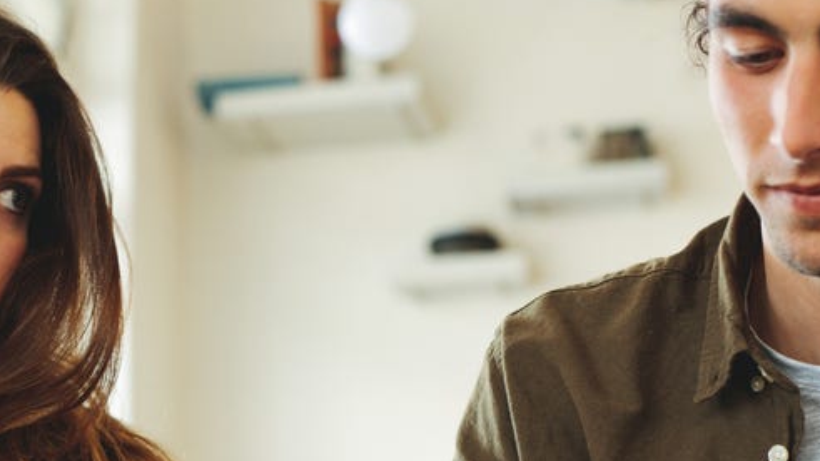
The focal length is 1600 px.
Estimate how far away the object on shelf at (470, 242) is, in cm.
399.6
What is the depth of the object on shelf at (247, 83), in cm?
421.9
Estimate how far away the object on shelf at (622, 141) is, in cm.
394.7
